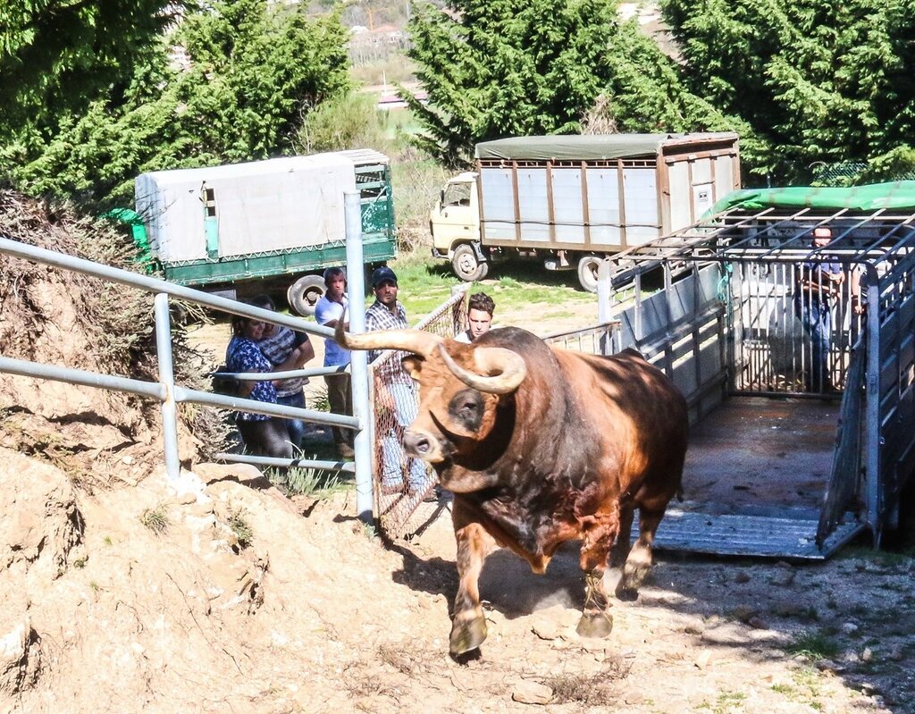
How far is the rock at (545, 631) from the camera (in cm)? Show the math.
Edge pixels: (531, 626), (559, 634)
Real span ~ 14.8 cm
Span in the image = sqrt((559 - 531)**2 + (634 - 626)**2) = 29 px
Focal length ~ 1250 px
Distance from the camera = focal length * real span / span in the image = 1250 * 14.8 / 29 = 637.9 cm
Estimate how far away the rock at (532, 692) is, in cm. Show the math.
Edge pixels: (512, 691), (553, 696)
Real span ~ 17.9 cm
Span in the image = sqrt((553 - 512)**2 + (696 - 691)**2) = 41 px
Distance from the camera = focal length * real span / span in the image = 1250 * 17.9 / 41 = 545.7 cm
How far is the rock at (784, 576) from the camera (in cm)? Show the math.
Edge pixels: (769, 575), (795, 575)
Real span ~ 15.8 cm
Span in the image = 795 - 769 = 26 px
Distance from the camera = focal length * real span / span in the image = 1250 * 15.8 / 26 = 759.6 cm
